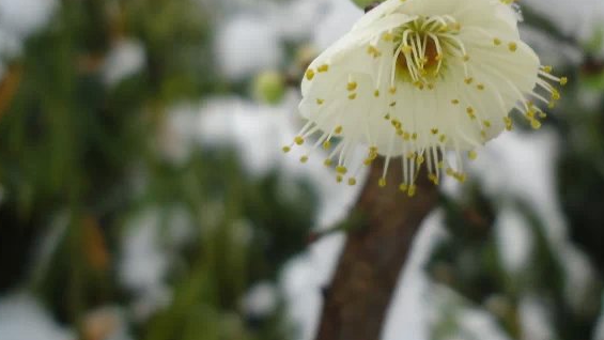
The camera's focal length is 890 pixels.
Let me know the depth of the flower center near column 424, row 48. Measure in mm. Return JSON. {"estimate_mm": 90}
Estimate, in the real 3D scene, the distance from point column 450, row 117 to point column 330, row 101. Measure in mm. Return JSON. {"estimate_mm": 12}
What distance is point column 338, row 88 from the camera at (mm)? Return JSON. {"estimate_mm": 86}
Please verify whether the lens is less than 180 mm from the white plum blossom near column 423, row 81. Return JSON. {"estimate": true}
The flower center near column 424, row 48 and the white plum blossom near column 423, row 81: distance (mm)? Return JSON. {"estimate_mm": 3}
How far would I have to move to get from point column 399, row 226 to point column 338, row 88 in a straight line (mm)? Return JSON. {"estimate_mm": 15}
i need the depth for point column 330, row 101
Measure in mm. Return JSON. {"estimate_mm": 86}
